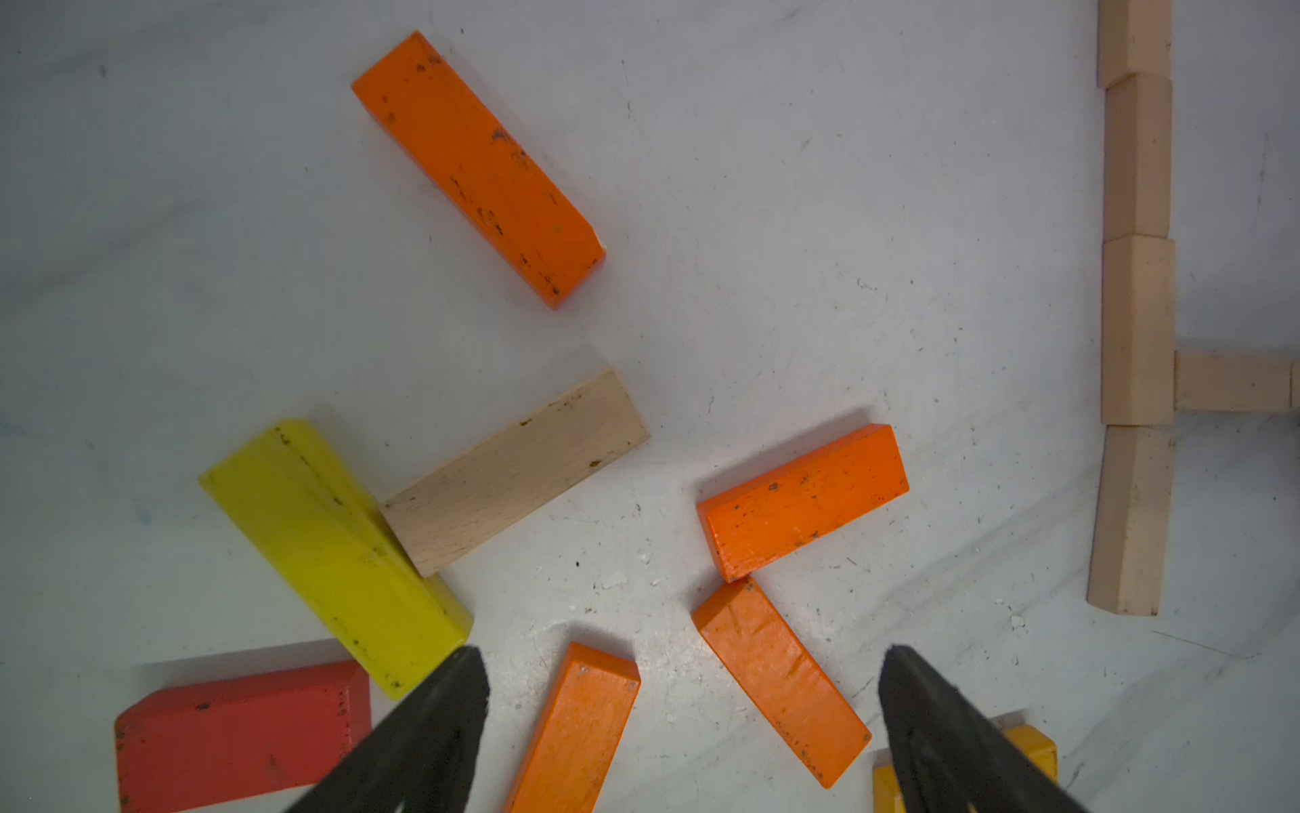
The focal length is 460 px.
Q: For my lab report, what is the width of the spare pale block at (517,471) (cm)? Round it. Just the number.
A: 3
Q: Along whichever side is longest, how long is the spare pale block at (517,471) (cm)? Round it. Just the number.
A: 9
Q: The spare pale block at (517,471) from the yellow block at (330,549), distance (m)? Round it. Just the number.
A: 0.06
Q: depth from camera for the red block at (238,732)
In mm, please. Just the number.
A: 140
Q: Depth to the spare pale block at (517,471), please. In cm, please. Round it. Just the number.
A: 16
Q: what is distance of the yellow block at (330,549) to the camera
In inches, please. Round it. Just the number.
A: 6
